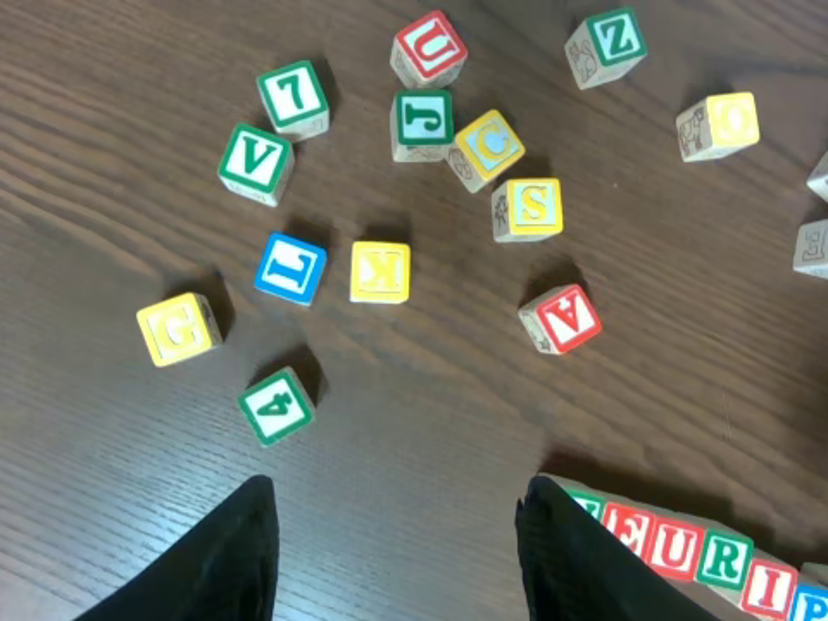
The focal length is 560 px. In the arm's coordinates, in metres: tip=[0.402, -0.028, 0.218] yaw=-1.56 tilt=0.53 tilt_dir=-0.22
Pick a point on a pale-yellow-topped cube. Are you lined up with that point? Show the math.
Pale-yellow-topped cube: at (380, 257)
Spot straight below the gripper: (338, 394)
Gap right in the image ≈ 0.019 m
Gap up in the image ≈ 0.074 m
Image right, in the arm's axes = (cos(yaw), sin(yaw)) = (cos(-1.56), sin(-1.56)) = (0.011, -1.000)
Image up, in the arm's axes = (-sin(yaw), cos(yaw)) = (1.000, 0.011)
Move = gap right × image right + gap up × image up = 0.019 × (0.011, -1.000) + 0.074 × (1.000, 0.011) = (0.074, -0.018) m
Target = tip + move = (0.402, -0.028) + (0.074, -0.018) = (0.476, -0.046) m
Distance to move = √(0.074² + (-0.018)²) = 0.076 m
Lined up (within 0.02 m)? 0.076 ≥ 0.02, so no
